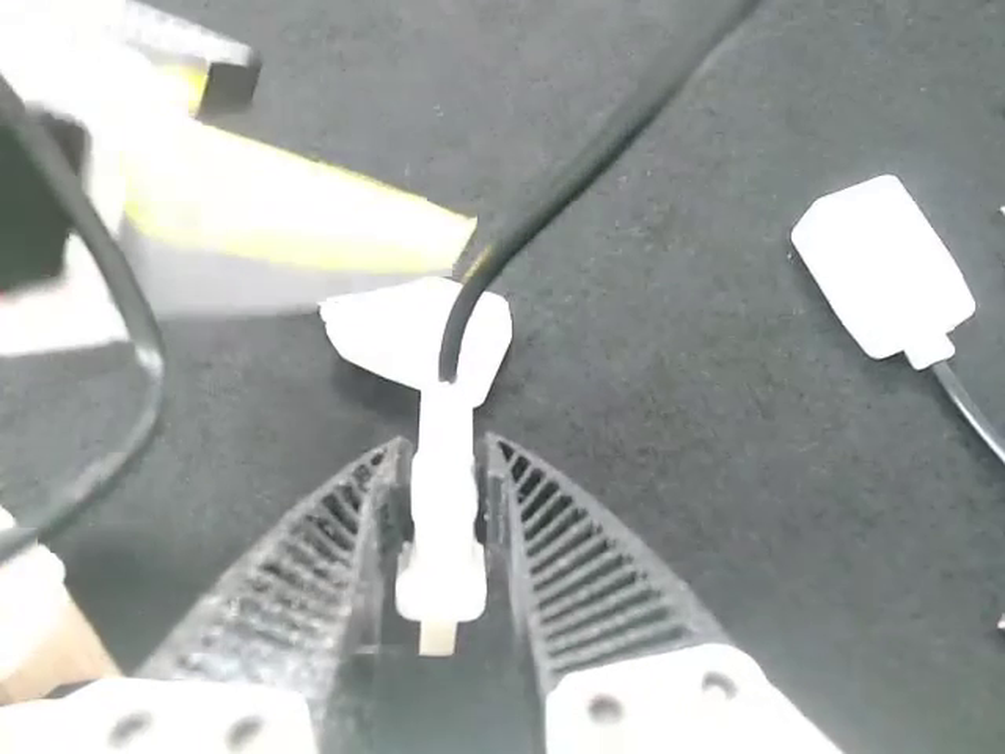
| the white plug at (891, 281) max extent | 2.3 inches |
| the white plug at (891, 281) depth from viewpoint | 8.3 inches |
